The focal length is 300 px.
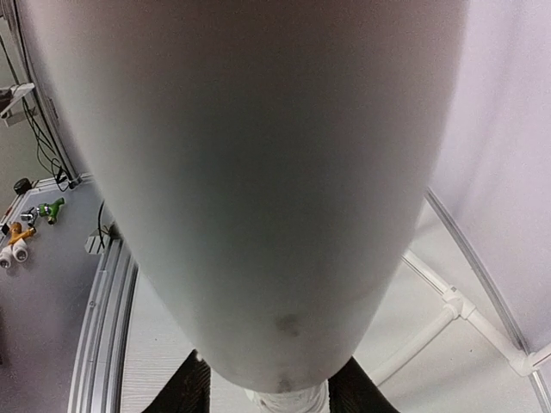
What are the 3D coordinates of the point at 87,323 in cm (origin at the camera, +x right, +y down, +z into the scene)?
(-34.8, 22.3, 46.4)

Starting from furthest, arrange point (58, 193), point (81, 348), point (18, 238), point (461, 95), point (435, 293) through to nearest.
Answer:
point (58, 193)
point (18, 238)
point (461, 95)
point (435, 293)
point (81, 348)

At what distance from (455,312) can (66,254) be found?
847 mm

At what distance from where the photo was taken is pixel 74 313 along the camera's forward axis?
48.5 centimetres

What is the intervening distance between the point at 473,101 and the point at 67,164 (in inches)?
43.58

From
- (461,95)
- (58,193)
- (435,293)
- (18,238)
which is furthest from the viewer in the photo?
(58,193)

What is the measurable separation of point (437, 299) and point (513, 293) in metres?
0.179

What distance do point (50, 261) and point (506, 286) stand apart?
3.401 feet

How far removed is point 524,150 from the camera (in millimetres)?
398

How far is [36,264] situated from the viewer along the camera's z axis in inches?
22.88

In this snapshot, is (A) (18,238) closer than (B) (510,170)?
No

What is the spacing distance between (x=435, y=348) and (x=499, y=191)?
33.9 cm

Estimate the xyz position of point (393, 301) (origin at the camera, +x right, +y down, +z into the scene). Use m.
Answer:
(0.227, 0.172, 0.491)

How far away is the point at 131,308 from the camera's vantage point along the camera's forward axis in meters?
0.508

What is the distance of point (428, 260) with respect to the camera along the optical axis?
55.3cm

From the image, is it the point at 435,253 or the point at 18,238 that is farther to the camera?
the point at 18,238

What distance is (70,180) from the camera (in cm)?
80.3

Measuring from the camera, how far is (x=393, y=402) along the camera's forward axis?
0.358 meters

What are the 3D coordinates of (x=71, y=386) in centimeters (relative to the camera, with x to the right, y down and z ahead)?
(-34.3, 31.1, 36.8)

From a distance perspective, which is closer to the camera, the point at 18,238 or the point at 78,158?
the point at 18,238

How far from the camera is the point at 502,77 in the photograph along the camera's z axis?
0.414m

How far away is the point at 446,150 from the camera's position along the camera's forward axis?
652 millimetres

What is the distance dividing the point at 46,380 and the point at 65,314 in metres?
0.149
